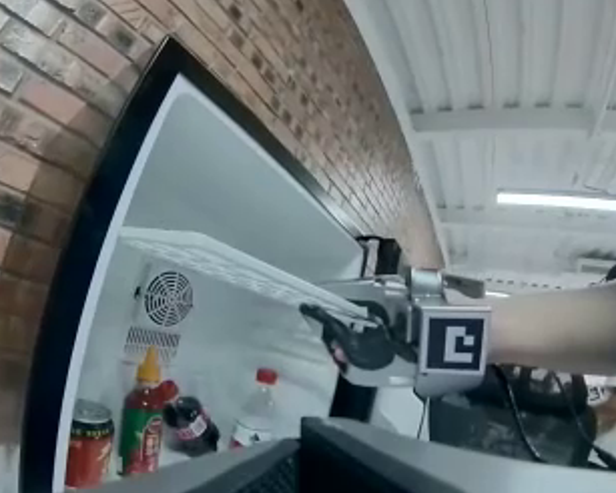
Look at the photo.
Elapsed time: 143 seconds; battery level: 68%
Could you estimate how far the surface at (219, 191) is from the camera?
0.335 m.
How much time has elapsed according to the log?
The elapsed time is 143 seconds.
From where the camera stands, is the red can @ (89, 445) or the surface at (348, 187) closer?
The red can @ (89, 445).
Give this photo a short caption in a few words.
Gripper reaching into a small fridge
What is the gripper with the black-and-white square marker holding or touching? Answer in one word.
Shelf
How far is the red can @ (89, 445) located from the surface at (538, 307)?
0.429 m.
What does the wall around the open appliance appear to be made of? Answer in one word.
Brick
